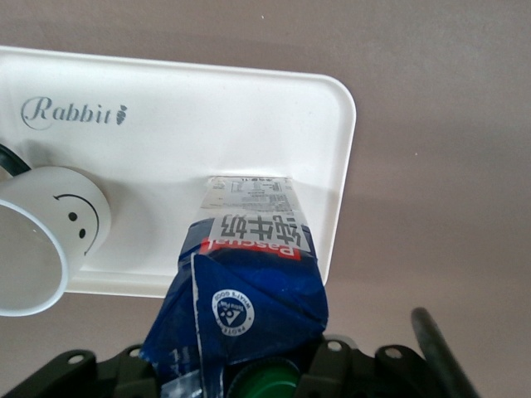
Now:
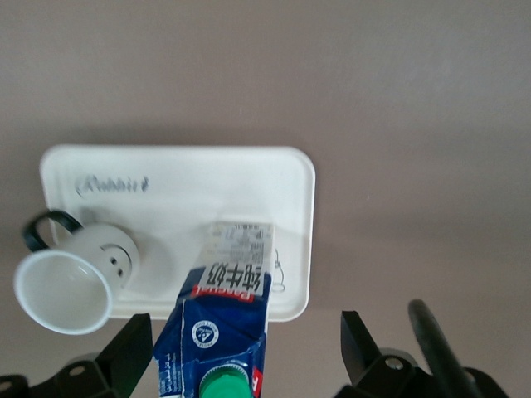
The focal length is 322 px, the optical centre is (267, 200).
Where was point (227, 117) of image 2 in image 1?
[243, 24]
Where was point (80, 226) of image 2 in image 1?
[26, 168]
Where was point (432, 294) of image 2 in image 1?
[472, 277]
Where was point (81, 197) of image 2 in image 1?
[29, 127]
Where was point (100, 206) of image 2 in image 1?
[57, 142]
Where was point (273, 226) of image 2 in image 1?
[291, 180]
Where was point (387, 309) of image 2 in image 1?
[416, 293]
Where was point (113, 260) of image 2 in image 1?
[72, 217]
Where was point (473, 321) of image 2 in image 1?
[512, 309]
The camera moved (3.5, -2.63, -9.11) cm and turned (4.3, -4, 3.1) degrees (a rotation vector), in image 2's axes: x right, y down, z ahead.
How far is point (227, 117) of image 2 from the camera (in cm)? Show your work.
In image 1: (243, 24)
Lens distortion: small
With the camera's turn undone = (243, 24) rotated by (-4.3, 4, -3.1) degrees = (258, 56)
Shift in y = 56 - 117 = -61 px
Pixels from centre = 56 - 200 = -144 px
Depth = (focal length × move down - pixels from centre × move ahead) / shift = (322 × (-2.63) - (-144) × (-9.11)) / (-61) = (-846.86 - 1311.84) / (-61) = -2158.7 / (-61) = 35.4 cm
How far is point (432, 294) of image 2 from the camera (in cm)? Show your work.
In image 1: (472, 277)
Lens distortion: small
With the camera's turn undone = (472, 277) rotated by (-4.3, 4, -3.1) degrees = (515, 295)
Shift in x = 515 - 432 = 83 px
Pixels from centre = 515 - 267 = 248 px
Depth = (focal length × move right - pixels from centre × move ahead) / shift = (322 × 3.5 - 248 × (-9.11)) / 83 = (1127 - (-2259.28)) / 83 = 3386.28 / 83 = 40.8 cm
